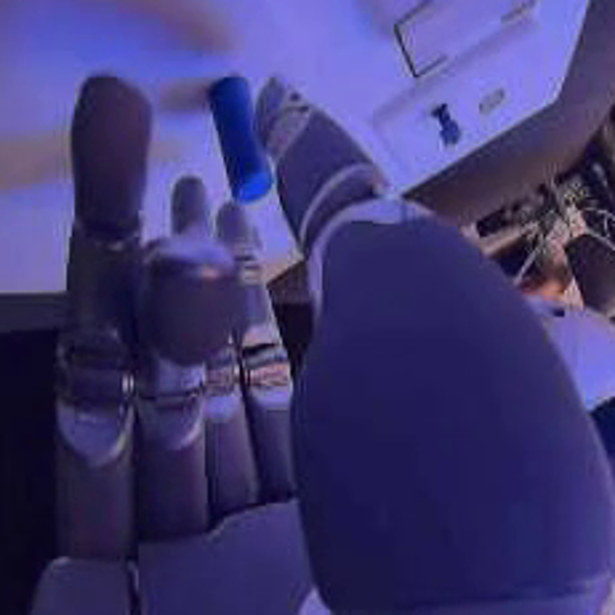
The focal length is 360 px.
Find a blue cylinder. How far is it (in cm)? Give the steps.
Location: (230, 97)
Edges: (225, 79), (255, 198)
Size in pixels = √((255 − 225)² + (198 − 79)²) = 123 px
Actual size ≈ 4.1 cm
Depth = focal length × actual size ÷ size in pixels = 360 × 4.1 ÷ 123 = 12.0 cm
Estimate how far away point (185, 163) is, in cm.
16.9
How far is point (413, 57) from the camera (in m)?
0.142
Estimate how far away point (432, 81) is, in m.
0.189
